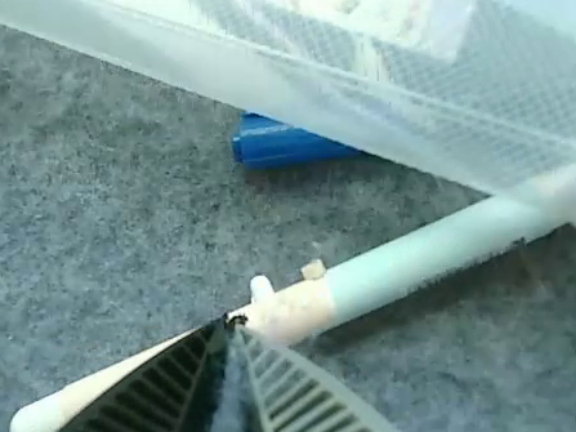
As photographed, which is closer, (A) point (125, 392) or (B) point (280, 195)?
(A) point (125, 392)

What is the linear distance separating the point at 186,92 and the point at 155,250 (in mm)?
41

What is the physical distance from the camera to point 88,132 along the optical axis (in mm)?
145

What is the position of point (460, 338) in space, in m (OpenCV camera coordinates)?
(0.039, 0.028, 0.135)

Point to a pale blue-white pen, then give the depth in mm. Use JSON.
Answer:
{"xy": [400, 267], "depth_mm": 128}

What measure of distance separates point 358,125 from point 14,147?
0.086 metres

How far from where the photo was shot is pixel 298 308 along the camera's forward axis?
127 mm

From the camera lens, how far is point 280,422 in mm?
94

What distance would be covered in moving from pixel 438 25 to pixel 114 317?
3.92 inches

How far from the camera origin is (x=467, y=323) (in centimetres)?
13.5

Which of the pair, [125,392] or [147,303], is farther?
[147,303]

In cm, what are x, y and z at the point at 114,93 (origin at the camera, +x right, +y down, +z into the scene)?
(-4.4, -3.1, 14.7)

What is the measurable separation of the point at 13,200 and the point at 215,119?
0.180ft

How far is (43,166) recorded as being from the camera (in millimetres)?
144

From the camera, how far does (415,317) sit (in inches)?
5.34

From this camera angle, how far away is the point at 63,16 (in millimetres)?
149

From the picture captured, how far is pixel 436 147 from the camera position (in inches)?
5.21
